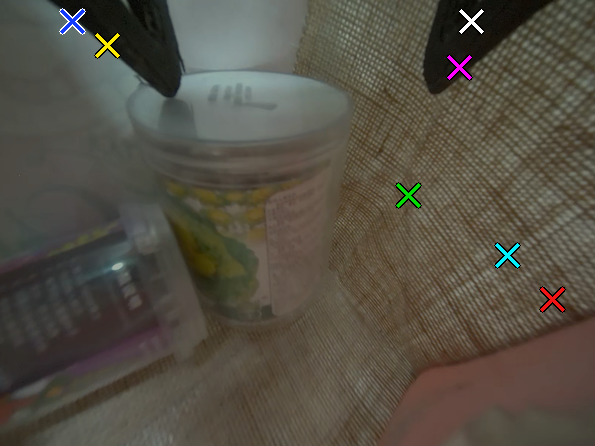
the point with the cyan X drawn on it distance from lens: 10.2 cm.
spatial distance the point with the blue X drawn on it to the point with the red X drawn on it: 24.9 cm.
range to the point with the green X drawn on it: 14.3 cm.
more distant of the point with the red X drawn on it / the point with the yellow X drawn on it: The point with the red X drawn on it.
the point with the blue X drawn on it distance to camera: 13.2 cm.
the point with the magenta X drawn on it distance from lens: 7.7 cm.
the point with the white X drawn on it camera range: 6.9 cm.
